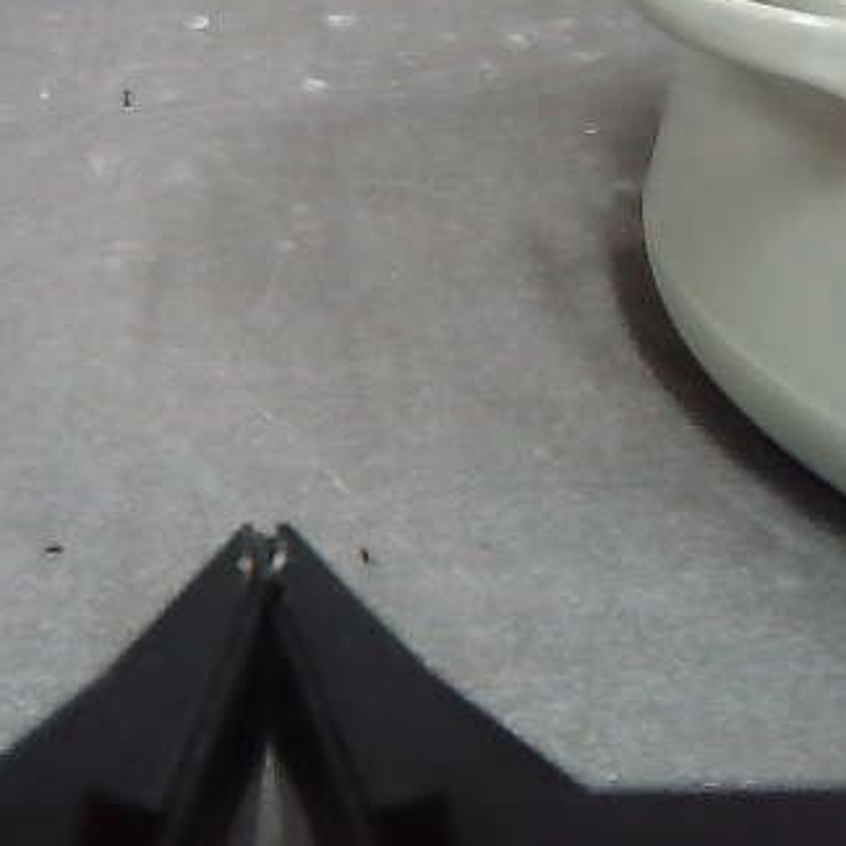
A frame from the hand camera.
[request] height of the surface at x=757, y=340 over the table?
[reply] It's 4.3 cm up.
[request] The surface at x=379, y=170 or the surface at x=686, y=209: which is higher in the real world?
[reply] The surface at x=686, y=209 is higher.
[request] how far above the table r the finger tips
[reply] The drop is 10.6 cm.
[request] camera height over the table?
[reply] The camera is at 20.5 cm.
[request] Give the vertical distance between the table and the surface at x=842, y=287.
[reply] Its height is 6.8 cm.
